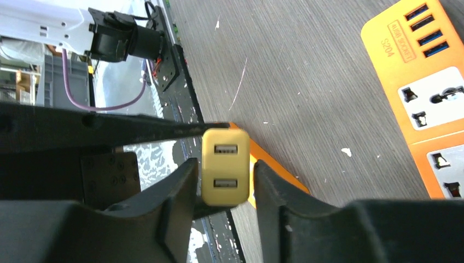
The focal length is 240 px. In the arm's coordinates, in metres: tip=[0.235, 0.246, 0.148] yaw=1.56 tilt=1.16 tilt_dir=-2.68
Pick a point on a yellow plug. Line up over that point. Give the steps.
Yellow plug: pixel (226, 142)
Spot straight below the gripper: (322, 159)
Offset right in the image ~ 0.019 m, ignoring height (the point only appears left of the landing spot because of the viewpoint)
Offset up in the image ~ 0.011 m
Image right, in the arm's axes = (cos(yaw), sin(yaw)) = (cos(1.56), sin(1.56)) = (0.011, 1.000)
Image up, in the arm's axes = (-sin(yaw), cos(yaw)) = (-1.000, 0.011)
Move = offset right * image right + offset up * image up = 0.019 * (0.011, 1.000) + 0.011 * (-1.000, 0.011) = (-0.011, 0.019) m
New position = tip + move = (0.235, 0.246) + (-0.011, 0.019) = (0.224, 0.265) m
Distance to move = sqrt((-0.011)**2 + 0.019**2) = 0.022 m
Already lined up (within 0.02 m)? 0.022 >= 0.02, so no
